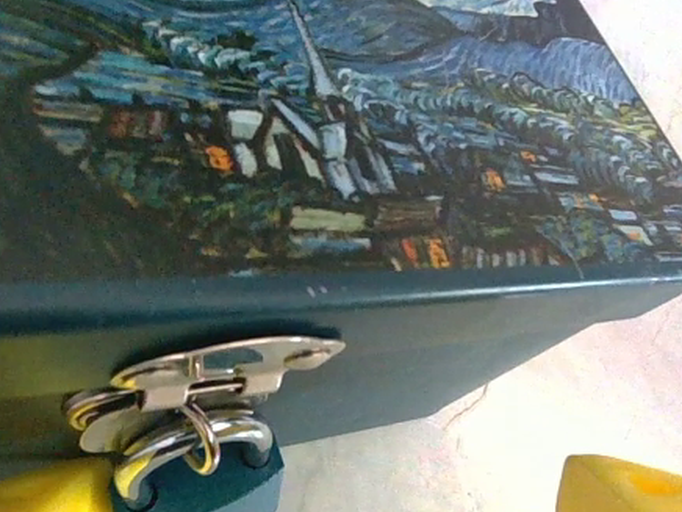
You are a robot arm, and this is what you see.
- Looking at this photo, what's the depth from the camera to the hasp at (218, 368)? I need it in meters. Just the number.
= 0.062
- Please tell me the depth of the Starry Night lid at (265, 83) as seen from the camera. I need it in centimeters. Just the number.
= 6.5
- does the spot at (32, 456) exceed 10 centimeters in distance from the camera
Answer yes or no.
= No
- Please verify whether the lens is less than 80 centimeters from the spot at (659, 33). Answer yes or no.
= Yes
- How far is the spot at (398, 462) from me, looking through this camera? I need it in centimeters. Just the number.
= 13.6
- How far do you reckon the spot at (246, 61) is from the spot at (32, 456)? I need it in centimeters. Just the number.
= 5.9
